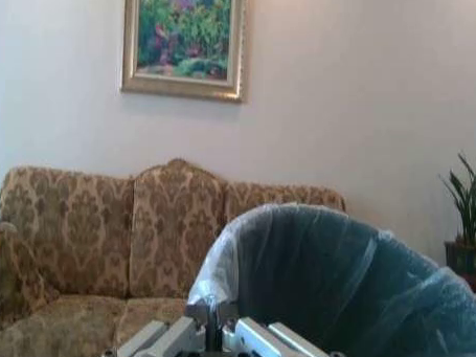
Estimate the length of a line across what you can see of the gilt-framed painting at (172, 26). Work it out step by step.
Real size: about 78.2 cm
Opposite edges: (125, 25), (244, 30)
Size in the image = sqrt((244 - 125)^2 + (30 - 25)^2) = 119 px
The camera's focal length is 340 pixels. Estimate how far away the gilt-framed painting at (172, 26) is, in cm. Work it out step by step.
Distance = focal length * real size / size in the image = 340 * 78.2 / 119 = 223.4 cm
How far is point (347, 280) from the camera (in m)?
0.30
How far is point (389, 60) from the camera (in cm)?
240.8
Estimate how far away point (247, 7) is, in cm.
227.6
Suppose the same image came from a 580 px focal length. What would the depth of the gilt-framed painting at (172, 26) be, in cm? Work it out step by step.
Distance = focal length * real size / size in the image = 580 * 78.2 / 119 = 381.1 cm
